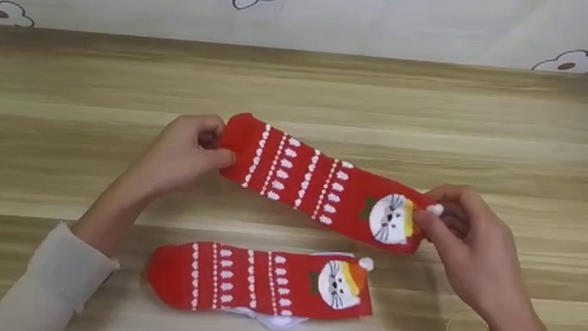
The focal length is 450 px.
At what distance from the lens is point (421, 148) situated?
2.296ft

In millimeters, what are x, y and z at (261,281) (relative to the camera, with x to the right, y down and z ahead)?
(-39, 137, 536)

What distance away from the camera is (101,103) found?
610 millimetres

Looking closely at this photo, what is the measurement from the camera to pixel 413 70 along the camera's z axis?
28.83 inches

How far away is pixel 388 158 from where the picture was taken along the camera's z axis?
0.683 m

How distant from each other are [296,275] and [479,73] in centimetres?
44.1

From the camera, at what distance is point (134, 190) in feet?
1.407

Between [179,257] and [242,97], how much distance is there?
262 mm

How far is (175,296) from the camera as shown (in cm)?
50.2

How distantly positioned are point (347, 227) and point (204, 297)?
185 mm

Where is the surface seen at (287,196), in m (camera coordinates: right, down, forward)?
(-0.009, 0.036, 0.539)

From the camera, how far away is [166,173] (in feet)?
1.449

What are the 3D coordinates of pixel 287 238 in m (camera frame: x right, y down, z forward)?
(-0.010, 0.095, 0.592)

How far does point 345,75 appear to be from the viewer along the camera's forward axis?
70.9 cm

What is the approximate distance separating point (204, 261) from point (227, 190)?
0.382 ft

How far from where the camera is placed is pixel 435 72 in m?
0.739
